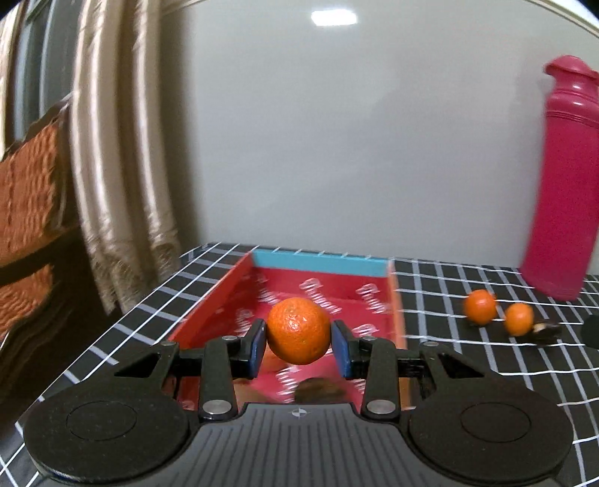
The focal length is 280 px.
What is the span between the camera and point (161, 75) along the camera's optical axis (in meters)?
0.464

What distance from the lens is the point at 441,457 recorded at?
0.040m

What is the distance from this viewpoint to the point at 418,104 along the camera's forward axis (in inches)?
14.76

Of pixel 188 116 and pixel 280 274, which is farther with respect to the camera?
pixel 188 116

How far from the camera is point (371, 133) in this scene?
1.377 feet

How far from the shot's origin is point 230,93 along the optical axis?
0.453 meters

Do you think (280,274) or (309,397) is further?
(280,274)

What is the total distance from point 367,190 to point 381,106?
0.149 m

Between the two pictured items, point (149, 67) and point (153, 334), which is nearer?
point (153, 334)

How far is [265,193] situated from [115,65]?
41.6 cm

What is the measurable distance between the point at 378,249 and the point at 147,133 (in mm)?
490

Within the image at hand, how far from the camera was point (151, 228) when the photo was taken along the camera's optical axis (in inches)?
20.11

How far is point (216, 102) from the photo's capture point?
1.533ft

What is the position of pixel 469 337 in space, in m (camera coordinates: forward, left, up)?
(0.262, -0.192, -0.089)

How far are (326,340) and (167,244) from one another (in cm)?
49.3

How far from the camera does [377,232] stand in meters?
0.483

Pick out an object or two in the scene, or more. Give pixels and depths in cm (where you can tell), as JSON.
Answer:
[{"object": "red box", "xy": [232, 285], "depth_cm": 29.5}, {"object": "orange tangerine", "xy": [298, 330], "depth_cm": 13.9}, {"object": "dark fruit", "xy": [547, 332]}, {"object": "beige curtain", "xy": [112, 169], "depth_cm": 42.3}, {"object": "woven chair", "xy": [30, 195]}]

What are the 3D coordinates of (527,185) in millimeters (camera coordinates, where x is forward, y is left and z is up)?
(360, -407, 130)
